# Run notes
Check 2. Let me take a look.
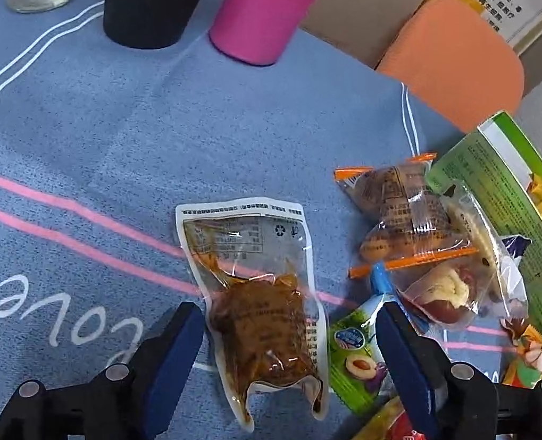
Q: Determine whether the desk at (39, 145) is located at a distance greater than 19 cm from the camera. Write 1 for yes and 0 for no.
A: 0
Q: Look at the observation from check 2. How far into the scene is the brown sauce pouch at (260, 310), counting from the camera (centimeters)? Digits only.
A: 11.2
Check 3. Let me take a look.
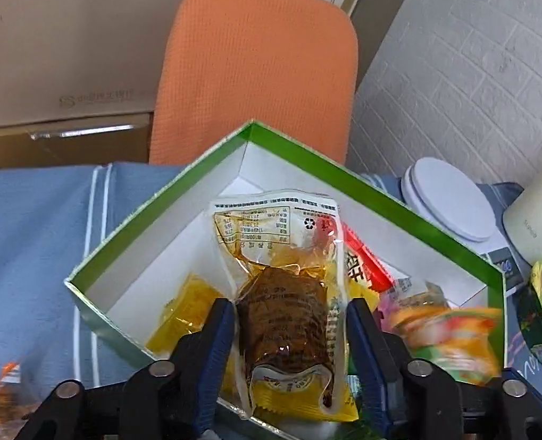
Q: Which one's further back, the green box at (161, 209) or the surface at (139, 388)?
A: green box at (161, 209)
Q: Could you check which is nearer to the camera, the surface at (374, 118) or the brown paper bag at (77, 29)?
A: brown paper bag at (77, 29)
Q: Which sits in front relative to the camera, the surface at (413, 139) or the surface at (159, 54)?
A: surface at (159, 54)
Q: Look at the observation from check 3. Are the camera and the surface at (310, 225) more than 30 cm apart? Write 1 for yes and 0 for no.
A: 0
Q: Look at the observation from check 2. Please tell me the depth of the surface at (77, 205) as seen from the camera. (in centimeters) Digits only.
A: 12.4
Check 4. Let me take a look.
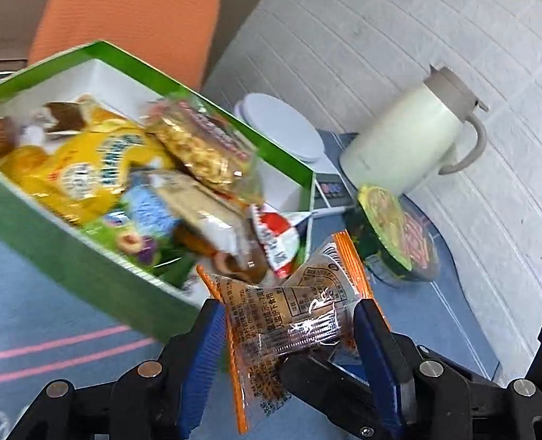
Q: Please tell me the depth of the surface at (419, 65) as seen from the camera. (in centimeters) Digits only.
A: 56.4
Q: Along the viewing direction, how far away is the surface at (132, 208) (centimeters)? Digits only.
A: 17.4
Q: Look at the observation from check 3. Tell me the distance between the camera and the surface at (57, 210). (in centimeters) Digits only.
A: 24.1
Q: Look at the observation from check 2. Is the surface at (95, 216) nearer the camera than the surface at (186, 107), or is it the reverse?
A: surface at (95, 216)
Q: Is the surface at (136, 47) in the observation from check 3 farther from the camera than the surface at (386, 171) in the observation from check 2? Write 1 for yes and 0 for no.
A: 1
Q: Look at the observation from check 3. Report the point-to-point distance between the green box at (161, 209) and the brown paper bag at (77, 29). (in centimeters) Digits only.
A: 47.4
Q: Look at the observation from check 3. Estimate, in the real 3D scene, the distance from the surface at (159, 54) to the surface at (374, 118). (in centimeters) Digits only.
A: 65.2
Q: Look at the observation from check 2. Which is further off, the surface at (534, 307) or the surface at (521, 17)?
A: surface at (521, 17)
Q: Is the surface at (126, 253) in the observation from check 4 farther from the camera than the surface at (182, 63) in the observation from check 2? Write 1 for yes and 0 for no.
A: 0
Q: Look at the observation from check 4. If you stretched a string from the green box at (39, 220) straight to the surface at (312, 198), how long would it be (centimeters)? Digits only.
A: 22.9
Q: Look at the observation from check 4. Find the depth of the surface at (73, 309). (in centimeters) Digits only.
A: 18.6
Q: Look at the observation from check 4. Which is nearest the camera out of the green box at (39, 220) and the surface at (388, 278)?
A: green box at (39, 220)
